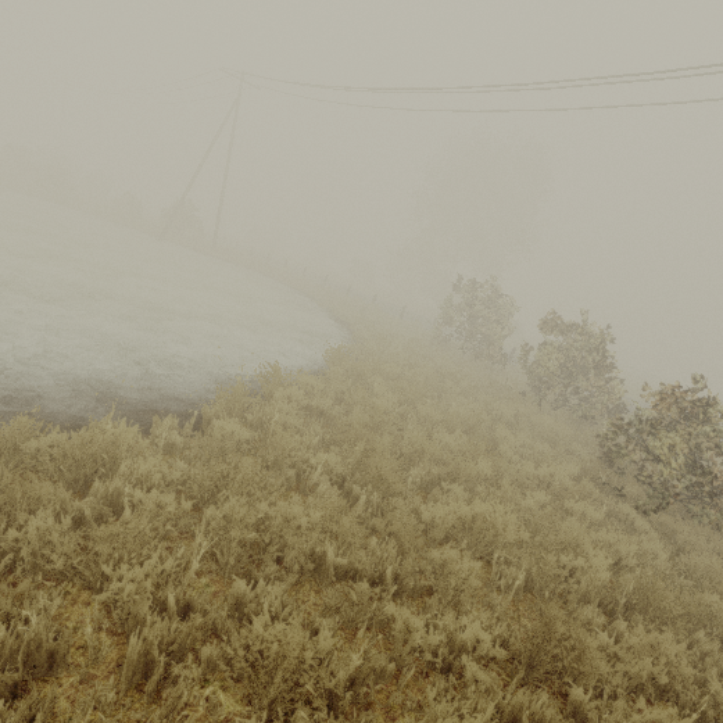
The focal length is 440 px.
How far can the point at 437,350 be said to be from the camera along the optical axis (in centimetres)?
1706

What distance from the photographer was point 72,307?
36.3ft

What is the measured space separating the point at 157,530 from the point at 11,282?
35.6 feet

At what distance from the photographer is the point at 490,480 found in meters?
6.93

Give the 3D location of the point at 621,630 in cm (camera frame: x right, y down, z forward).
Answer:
(264, 273, 428)

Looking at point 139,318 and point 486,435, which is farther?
point 139,318

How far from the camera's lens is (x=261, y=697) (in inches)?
111

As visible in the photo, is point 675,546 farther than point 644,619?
Yes

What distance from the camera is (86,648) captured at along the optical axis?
2998 millimetres

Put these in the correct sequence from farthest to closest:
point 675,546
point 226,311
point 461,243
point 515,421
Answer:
1. point 461,243
2. point 226,311
3. point 515,421
4. point 675,546

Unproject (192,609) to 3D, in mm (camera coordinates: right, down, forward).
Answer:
(-1238, 1838, 3330)

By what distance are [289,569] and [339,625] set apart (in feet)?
2.35

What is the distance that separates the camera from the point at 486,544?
17.4 feet

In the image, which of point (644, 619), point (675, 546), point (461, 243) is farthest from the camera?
point (461, 243)

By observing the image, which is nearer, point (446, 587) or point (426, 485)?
point (446, 587)

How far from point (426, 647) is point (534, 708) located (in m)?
0.85

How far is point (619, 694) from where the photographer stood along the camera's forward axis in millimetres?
3568

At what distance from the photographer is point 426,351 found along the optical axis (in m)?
17.8

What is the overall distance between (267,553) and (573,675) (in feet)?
9.29

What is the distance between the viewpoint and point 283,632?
281 centimetres

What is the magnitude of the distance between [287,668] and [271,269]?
30619mm

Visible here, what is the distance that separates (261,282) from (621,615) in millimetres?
25428
